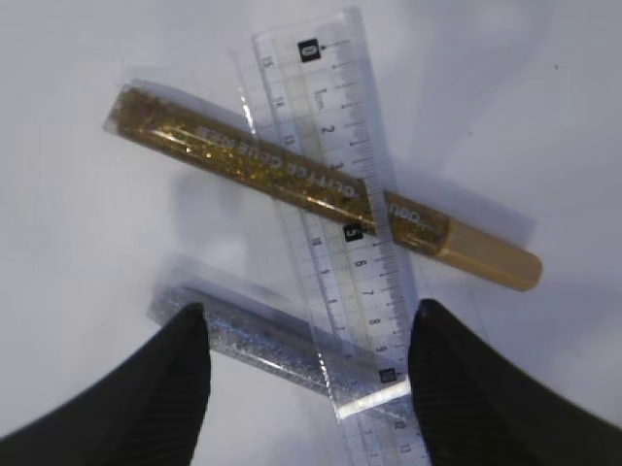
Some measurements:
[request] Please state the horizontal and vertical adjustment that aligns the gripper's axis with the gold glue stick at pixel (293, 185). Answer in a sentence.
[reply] To line the gripper up with the gold glue stick at pixel (293, 185) in its own frame, it should move 0.4 cm to the left and 2.5 cm up.
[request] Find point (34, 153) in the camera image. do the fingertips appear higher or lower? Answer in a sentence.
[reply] The fingertips are lower in the camera image.
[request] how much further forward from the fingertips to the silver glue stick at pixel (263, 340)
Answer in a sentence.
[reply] The fingertips would come level with the silver glue stick at pixel (263, 340) after a forward move of 2.5 cm.
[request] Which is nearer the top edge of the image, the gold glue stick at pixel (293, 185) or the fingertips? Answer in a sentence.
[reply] The gold glue stick at pixel (293, 185) is nearer the top of the image than the fingertips.
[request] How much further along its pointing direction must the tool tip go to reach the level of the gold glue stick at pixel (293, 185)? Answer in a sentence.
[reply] The gold glue stick at pixel (293, 185) lies ahead of the gripper tips, along the gripper axis, by 2.7 cm.
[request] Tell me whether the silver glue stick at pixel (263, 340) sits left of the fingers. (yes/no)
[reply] yes
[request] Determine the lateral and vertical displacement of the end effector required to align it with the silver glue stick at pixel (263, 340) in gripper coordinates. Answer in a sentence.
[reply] In the tool frame, pointing the fingers straight at the silver glue stick at pixel (263, 340) calls for a shift of 1.4 cm to the left and 2.8 cm down.
